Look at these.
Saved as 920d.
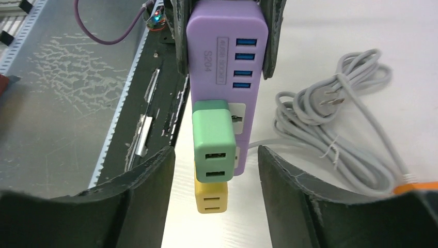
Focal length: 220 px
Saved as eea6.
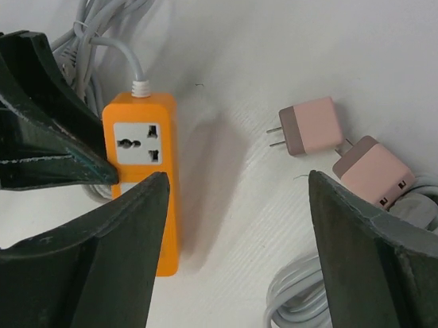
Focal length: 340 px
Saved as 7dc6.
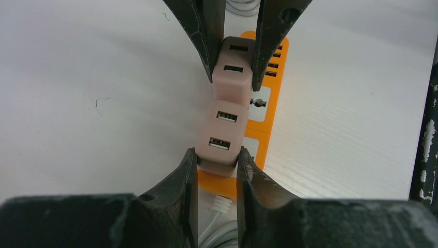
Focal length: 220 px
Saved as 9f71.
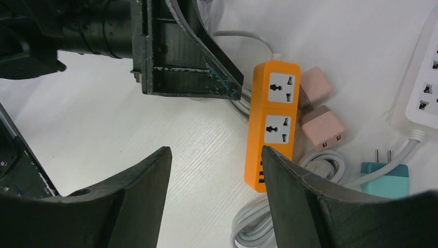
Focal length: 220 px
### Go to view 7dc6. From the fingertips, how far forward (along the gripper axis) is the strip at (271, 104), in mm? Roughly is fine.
It's 52 millimeters.

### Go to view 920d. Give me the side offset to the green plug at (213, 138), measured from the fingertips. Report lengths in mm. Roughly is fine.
1 millimeter left, roughly.

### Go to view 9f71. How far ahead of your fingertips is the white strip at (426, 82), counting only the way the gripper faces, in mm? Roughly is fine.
Roughly 104 millimeters.

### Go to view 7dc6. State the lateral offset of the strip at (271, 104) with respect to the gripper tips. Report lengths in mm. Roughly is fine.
About 44 millimeters right, I think.

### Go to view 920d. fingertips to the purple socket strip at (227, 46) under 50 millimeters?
No

